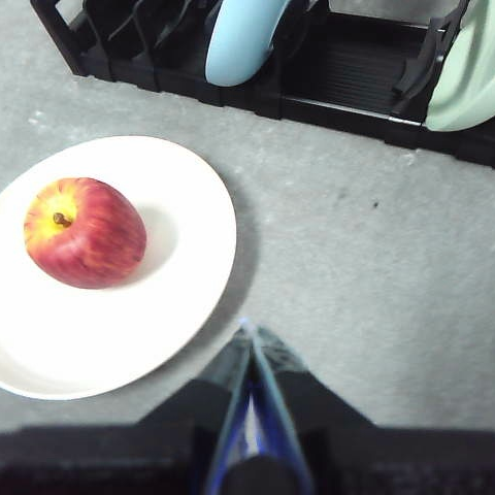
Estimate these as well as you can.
Prompt: How about the red apple, does it exceed 15 cm across? Reply YES or NO.
Response: NO

Prompt: How far is it from the plate rack at pixel (348, 84) over to the yellow plate at pixel (163, 299) (cm)? Digits only.
Response: 23.1

Prompt: Measure how far the blue plate at pixel (239, 42) and the red apple at pixel (85, 232) are from each other. I need it in cm. Digits only.
Response: 15.1

